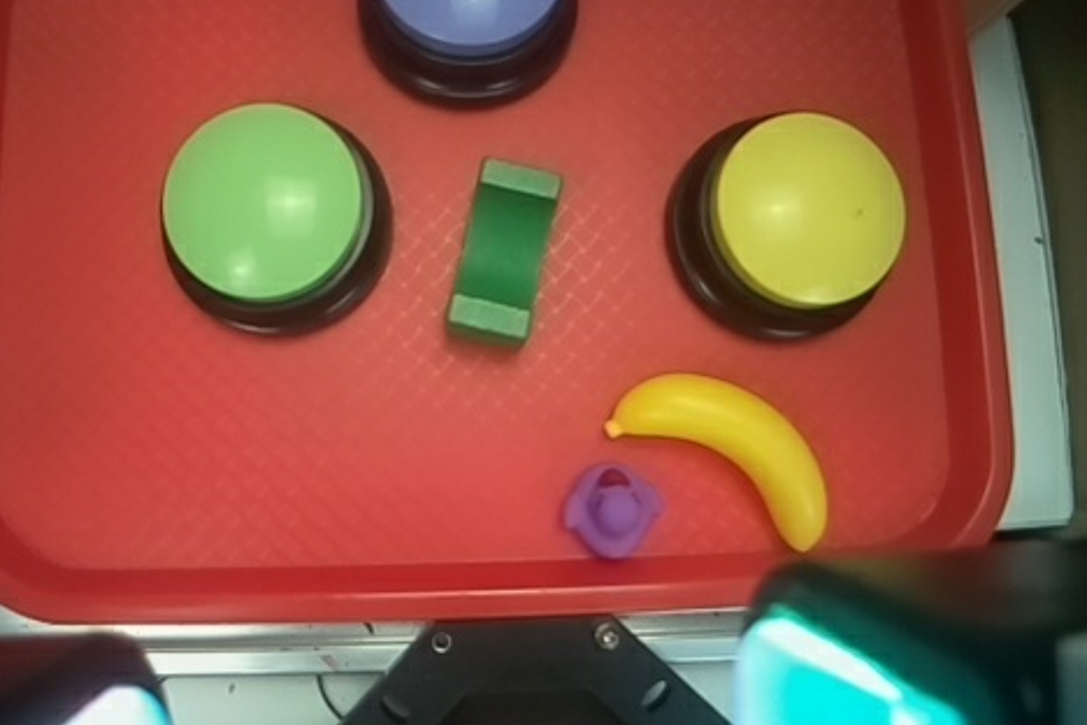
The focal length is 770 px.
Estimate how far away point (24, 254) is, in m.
0.293
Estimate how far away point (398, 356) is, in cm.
29.5
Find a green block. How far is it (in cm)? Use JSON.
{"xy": [507, 252], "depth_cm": 28.6}
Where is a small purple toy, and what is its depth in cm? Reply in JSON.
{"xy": [614, 510], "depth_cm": 27.0}
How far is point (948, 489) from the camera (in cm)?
29.6
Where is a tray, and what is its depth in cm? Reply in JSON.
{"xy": [40, 463], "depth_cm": 28.8}
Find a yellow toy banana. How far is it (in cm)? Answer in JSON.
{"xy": [735, 444], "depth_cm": 27.3}
